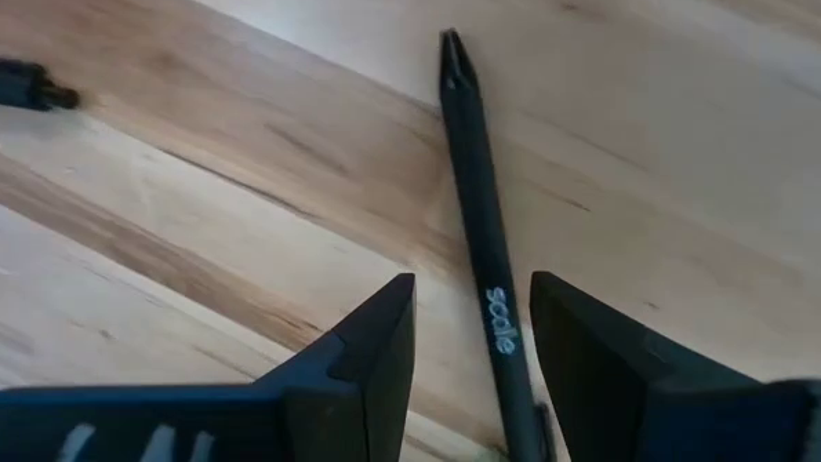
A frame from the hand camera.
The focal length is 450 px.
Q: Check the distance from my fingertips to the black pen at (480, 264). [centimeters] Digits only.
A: 0.7
